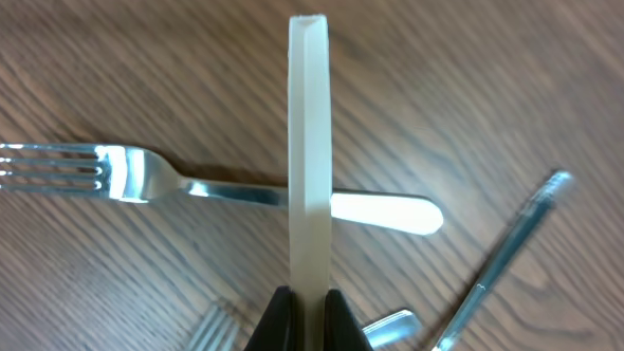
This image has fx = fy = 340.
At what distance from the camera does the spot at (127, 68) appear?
15.6 centimetres.
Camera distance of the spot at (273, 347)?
6.2 centimetres.
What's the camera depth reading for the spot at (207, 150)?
16.1 centimetres.
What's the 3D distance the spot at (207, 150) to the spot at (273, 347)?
11.6 centimetres.
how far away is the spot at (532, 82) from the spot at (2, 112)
24.6 centimetres.
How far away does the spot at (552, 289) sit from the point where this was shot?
17.4 centimetres.
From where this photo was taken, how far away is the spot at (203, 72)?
15.7 centimetres.
